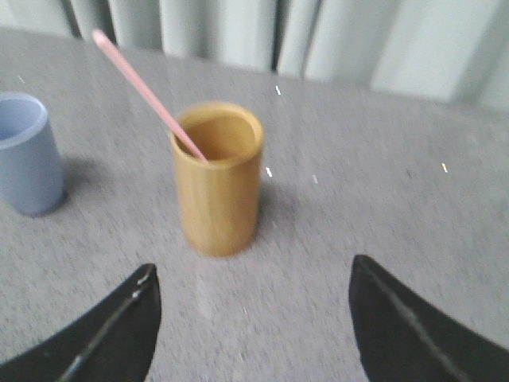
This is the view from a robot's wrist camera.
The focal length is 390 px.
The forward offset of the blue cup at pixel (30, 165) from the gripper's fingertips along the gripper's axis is 24.7 cm.
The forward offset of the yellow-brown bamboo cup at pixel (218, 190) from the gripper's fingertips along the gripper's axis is 20.4 cm.
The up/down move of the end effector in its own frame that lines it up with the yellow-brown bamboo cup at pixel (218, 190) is 5.0 cm down.
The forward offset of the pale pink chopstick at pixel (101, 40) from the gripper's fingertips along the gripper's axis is 17.9 cm.
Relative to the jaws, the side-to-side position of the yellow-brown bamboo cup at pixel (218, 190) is 3.2 cm left.
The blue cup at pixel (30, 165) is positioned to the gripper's left.
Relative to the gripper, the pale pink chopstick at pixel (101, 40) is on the left.
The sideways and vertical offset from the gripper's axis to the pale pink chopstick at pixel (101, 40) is 10.4 cm left and 6.7 cm up.
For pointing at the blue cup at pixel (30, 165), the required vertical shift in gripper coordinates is down.
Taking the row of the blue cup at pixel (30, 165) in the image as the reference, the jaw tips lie below it.
